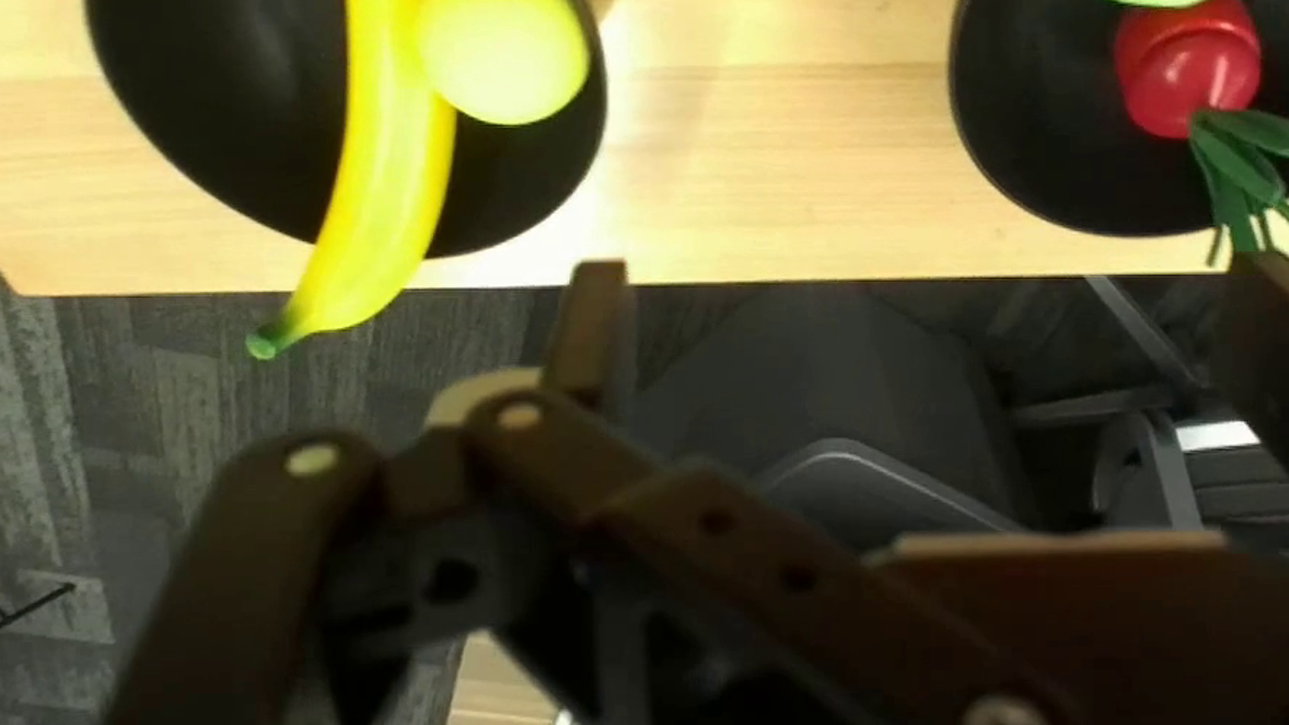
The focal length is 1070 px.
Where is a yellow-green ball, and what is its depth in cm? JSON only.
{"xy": [506, 54], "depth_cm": 33.1}
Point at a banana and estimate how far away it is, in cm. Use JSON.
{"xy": [401, 119], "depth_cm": 34.8}
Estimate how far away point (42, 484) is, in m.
1.79
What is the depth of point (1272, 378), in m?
0.14
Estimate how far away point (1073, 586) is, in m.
0.09
